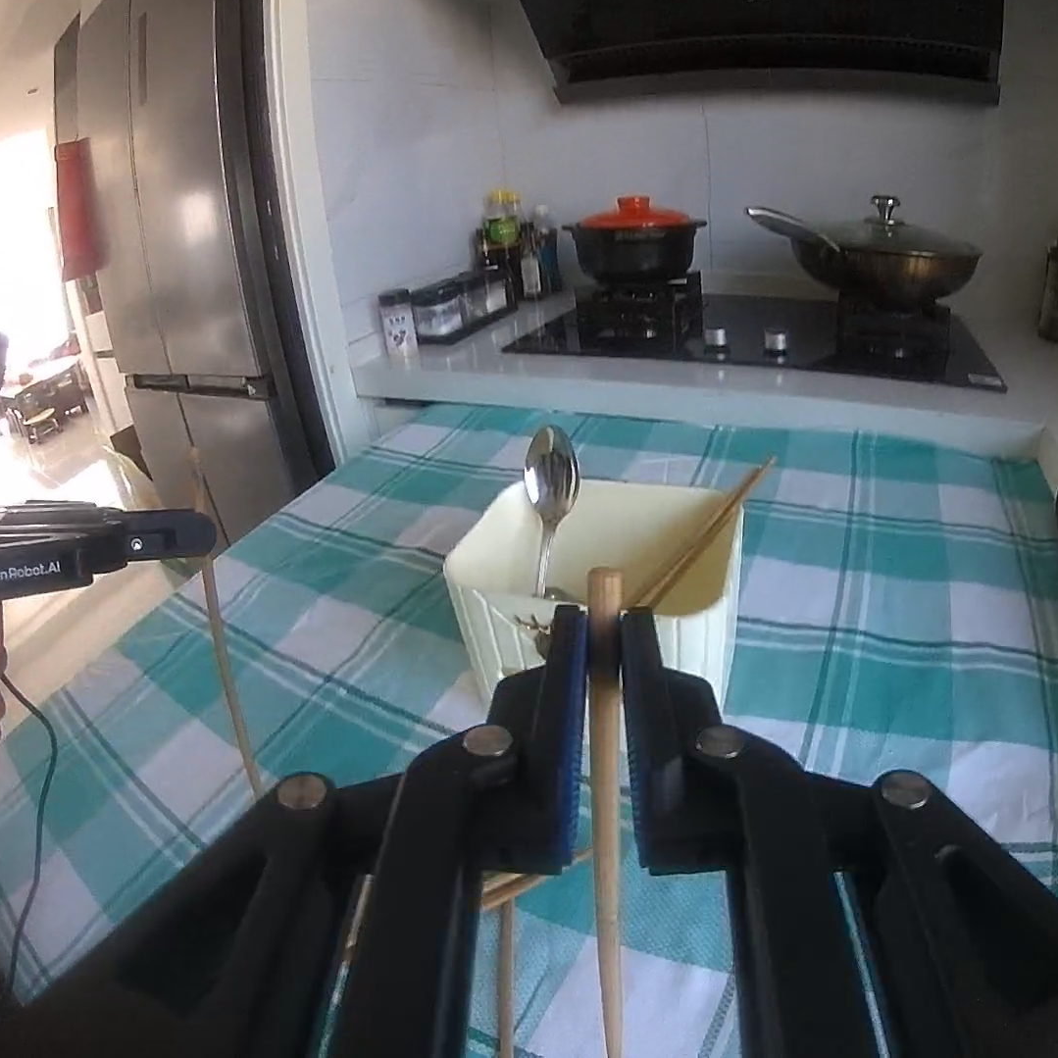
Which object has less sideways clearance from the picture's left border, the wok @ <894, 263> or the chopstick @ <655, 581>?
the chopstick
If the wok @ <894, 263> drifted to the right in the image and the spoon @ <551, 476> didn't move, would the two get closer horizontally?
no
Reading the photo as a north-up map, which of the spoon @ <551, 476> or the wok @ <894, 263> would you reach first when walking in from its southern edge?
the spoon
